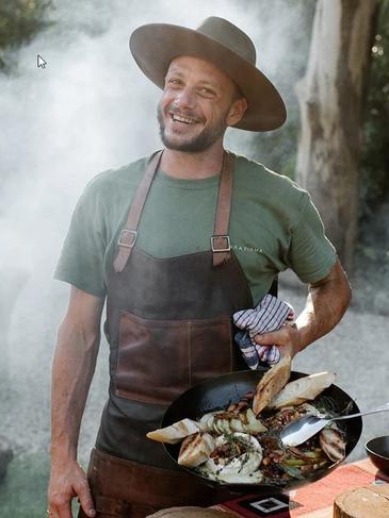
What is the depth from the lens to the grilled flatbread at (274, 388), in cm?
190.1
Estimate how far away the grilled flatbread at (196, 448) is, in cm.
175.0
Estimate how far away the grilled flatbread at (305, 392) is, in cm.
190.8
